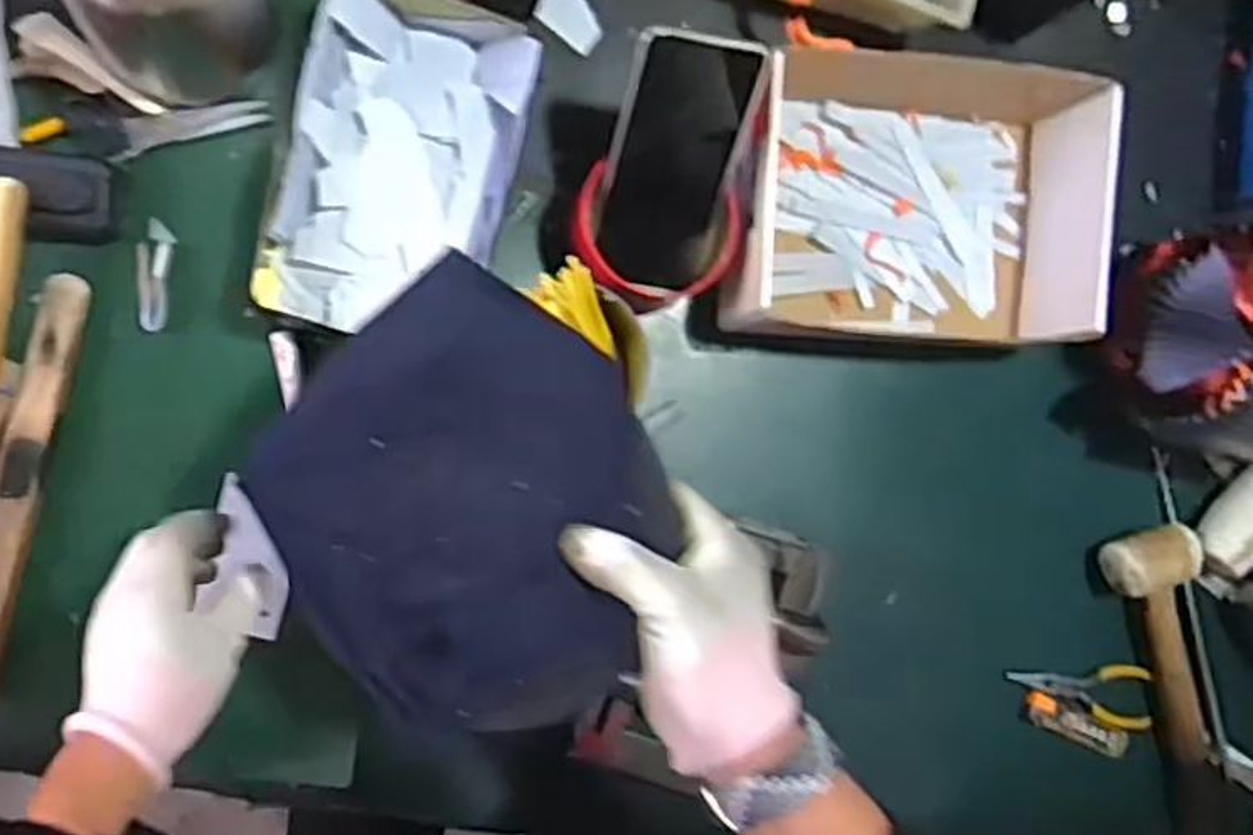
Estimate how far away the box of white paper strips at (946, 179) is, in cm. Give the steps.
Edge pixels: (729, 171), (1119, 171)
Physical span ≈ 26.7 cm
Apparent span = 1119 - 729 = 390 px
Focal length ≈ 980 px
Depth = focal length * physical span / apparent span = 980 * 26.7 / 390 = 67.1 cm
